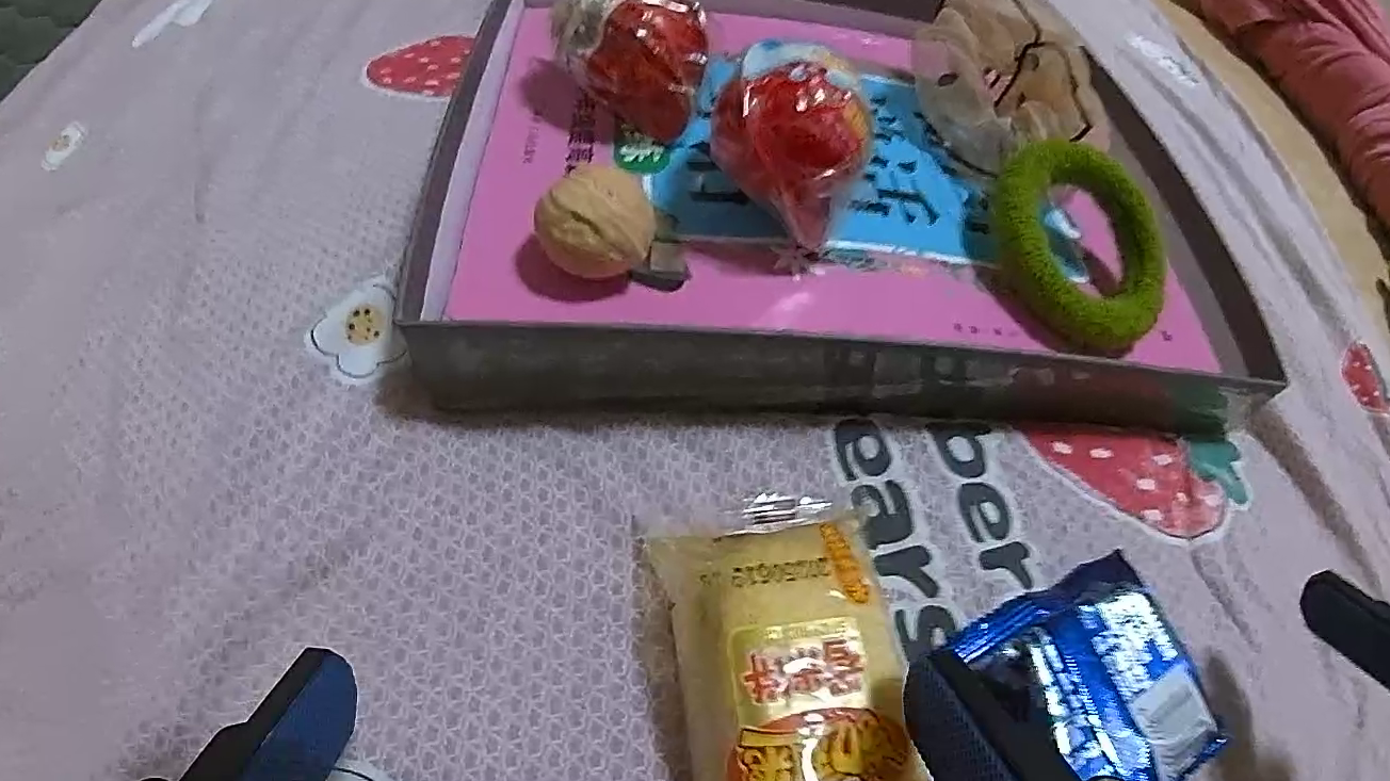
If the image were mirrored left to right before planning, on which side, left or right, would the beige pouch appear? Format: JSON

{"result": "left"}

Suppose the beige pouch gets bumped leftward in the photo. Does that move it toward the centre? Format: JSON

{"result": "yes"}

If you moved straight from the lens to each object at the same pace, which trip, to the beige pouch or the yellow snack packet at (802, 730), would be quicker? Format: JSON

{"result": "the yellow snack packet"}

Suppose a pointer is wrongly resting on the walnut instead of the grey box lid. To fix it, should it slide left or right in the picture? Format: JSON

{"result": "right"}

